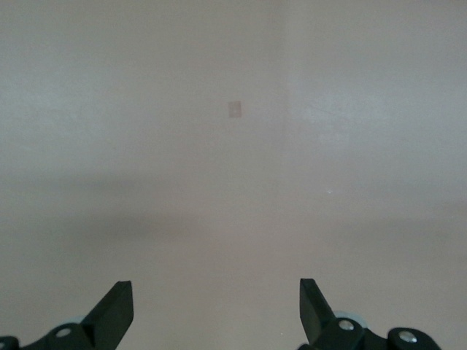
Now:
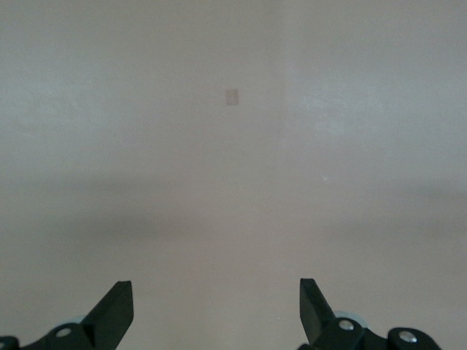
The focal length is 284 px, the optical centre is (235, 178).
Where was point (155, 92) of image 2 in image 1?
[157, 104]
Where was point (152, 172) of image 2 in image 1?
[153, 185]
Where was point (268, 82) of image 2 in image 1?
[272, 94]
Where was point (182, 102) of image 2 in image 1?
[184, 114]
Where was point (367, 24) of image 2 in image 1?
[372, 35]
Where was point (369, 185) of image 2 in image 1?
[374, 198]
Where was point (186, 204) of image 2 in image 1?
[188, 218]
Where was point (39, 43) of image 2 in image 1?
[38, 54]
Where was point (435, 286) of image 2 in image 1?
[442, 301]
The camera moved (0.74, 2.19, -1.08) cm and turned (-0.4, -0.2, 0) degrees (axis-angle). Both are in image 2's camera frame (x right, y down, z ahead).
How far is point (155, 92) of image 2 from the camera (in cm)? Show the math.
Match in image 1: (157, 104)
Lens distortion: small
Corrected for the turn = (157, 104) rotated by (0.4, 0.2, 0) degrees = (158, 102)
Disparity in y = 102 - 92 = 10 px
Pixels from centre = 102 - 178 = -76 px
Depth = (focal length * move down - pixels from centre * move ahead) / disparity = (284 * 2.19 - (-76) * (-1.08)) / 10 = (621.96 - 82.08) / 10 = 539.88 / 10 = 54.0 cm
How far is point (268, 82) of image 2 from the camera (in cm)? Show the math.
Match in image 1: (272, 94)
Lens distortion: small
Corrected for the turn = (272, 94) rotated by (0.4, 0.2, 0) degrees = (273, 92)
Disparity in y = 92 - 82 = 10 px
Pixels from centre = 92 - 178 = -86 px
Depth = (focal length * move down - pixels from centre * move ahead) / disparity = (284 * 2.19 - (-86) * (-1.08)) / 10 = (621.96 - 92.88) / 10 = 529.08 / 10 = 52.9 cm
